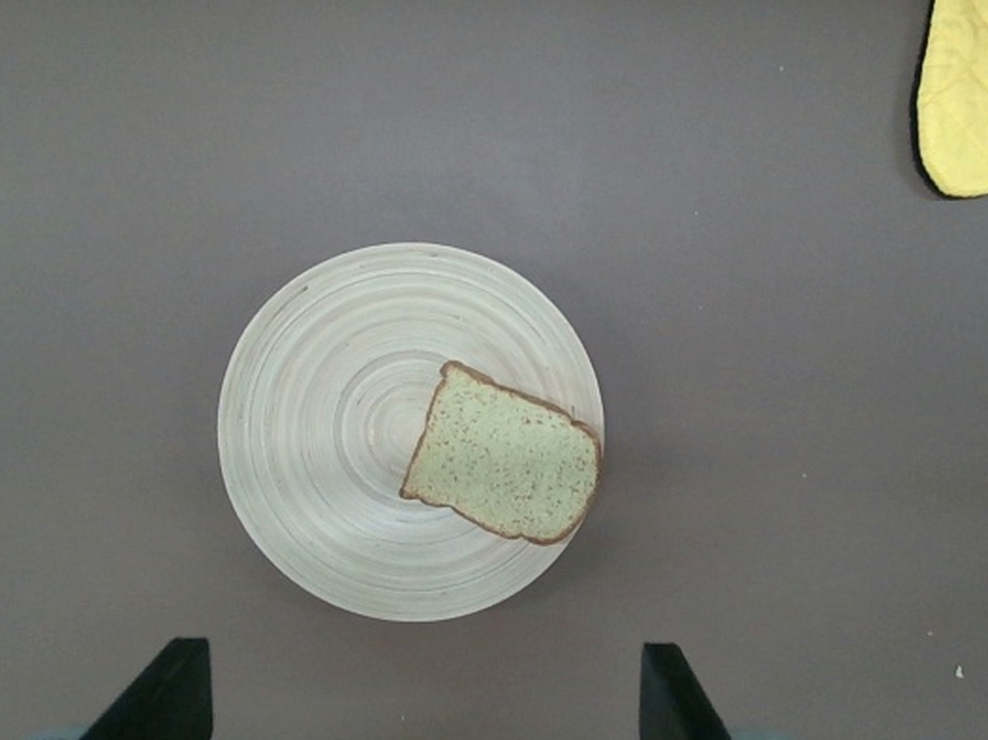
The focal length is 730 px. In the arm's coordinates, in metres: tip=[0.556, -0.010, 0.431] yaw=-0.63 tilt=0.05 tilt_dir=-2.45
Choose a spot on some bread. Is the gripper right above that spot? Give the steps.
Bread: pixel (504, 459)
Going straight down, the gripper lands at: (469, 390)
Offset right in the picture ≈ 0.026 m
Offset up in the picture ≈ -0.052 m
Picture right, in the arm's axes = (cos(yaw), sin(yaw)) = (cos(-0.63), sin(-0.63)) = (0.808, -0.589)
Picture up, in the arm's axes = (-sin(yaw), cos(yaw)) = (0.589, 0.808)
Move = offset right × picture right + offset up × picture up = 0.026 × (0.808, -0.589) + (-0.052) × (0.589, 0.808) = (-0.010, -0.057) m
Target = tip + move = (0.556, -0.010) + (-0.010, -0.057) = (0.546, -0.067) m
Length of the move = √((-0.010)² + (-0.057)²) = 0.058 m
Lined up (within 0.02 m)? 0.058 ≥ 0.02, so no
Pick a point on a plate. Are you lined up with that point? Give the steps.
Plate: pixel (333, 372)
Going straight down, the gripper lands at: (469, 390)
Offset right in the picture ≈ -0.108 m
Offset up in the picture ≈ 0.014 m
Picture right, in the arm's axes = (cos(yaw), sin(yaw)) = (cos(-0.63), sin(-0.63)) = (0.808, -0.589)
Picture up, in the arm's axes = (-sin(yaw), cos(yaw)) = (0.589, 0.808)
Move = offset right × picture right + offset up × picture up = -0.108 × (0.808, -0.589) + 0.014 × (0.589, 0.808) = (-0.079, 0.075) m
Target = tip + move = (0.556, -0.010) + (-0.079, 0.075) = (0.477, 0.065) m
Length of the move = √((-0.079)² + 0.075²) = 0.109 m
Lined up (within 0.02 m)? 0.109 ≥ 0.02, so no
